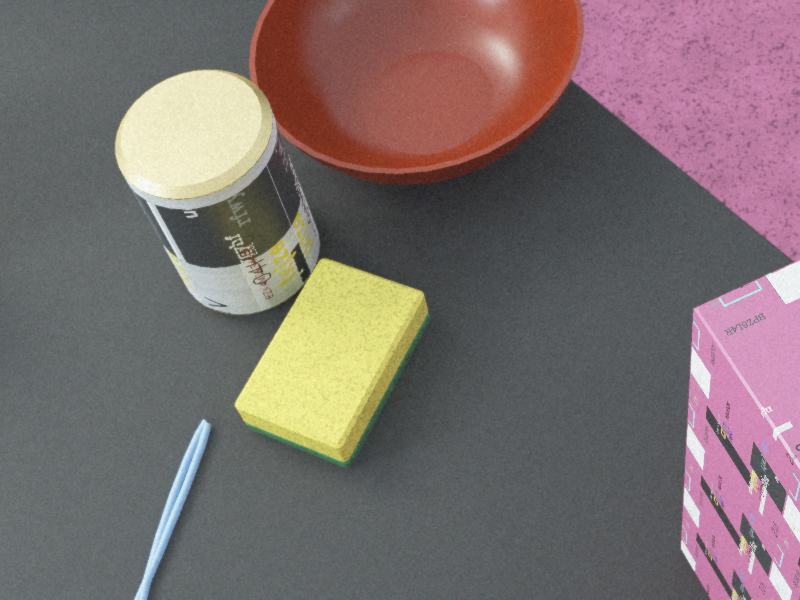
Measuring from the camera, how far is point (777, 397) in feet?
1.262

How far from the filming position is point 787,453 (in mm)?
378

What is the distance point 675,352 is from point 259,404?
19.7 cm

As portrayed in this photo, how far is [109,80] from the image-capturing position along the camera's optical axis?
2.551 feet

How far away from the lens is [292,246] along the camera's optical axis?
2.132ft

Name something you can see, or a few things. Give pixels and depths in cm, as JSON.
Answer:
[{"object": "can", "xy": [220, 190], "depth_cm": 58.7}, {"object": "sponge", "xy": [334, 362], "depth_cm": 62.5}]

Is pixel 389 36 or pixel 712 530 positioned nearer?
pixel 712 530

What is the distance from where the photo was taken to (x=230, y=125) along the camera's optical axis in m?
0.599

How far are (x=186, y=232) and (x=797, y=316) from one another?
30.7cm

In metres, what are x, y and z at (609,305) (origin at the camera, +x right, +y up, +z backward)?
(0.102, -0.003, -0.646)

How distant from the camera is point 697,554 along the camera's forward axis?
551 millimetres

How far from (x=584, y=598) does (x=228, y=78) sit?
11.17 inches

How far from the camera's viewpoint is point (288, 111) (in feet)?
2.295

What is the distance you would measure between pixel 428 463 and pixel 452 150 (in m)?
0.179

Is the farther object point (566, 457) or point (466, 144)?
point (466, 144)

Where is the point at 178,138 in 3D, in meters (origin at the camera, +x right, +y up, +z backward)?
(-0.100, 0.073, -0.600)

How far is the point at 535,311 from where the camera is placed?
25.64 inches

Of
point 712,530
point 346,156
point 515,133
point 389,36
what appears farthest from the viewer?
point 389,36
